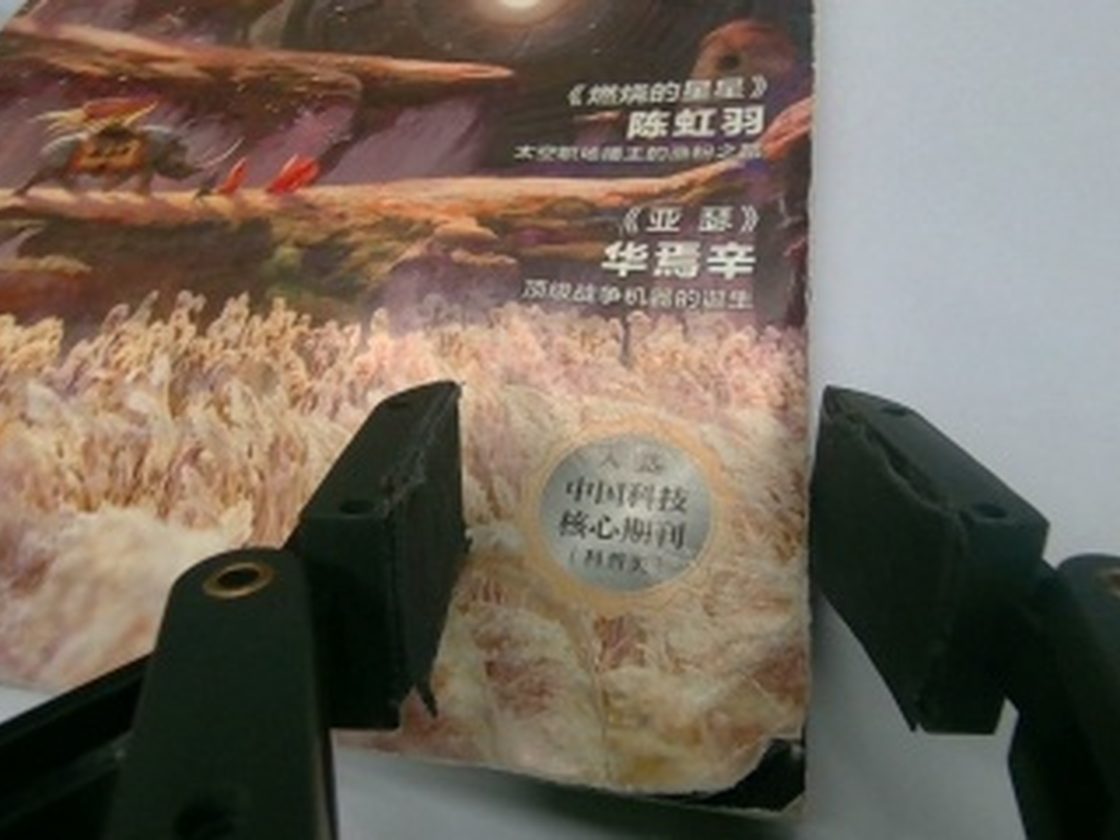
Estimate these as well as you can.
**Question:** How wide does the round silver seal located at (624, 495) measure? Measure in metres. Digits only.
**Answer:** 0.021

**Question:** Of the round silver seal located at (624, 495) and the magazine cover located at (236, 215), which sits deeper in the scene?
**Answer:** magazine cover

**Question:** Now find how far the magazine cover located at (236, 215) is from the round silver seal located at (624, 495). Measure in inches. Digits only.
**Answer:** 3.3

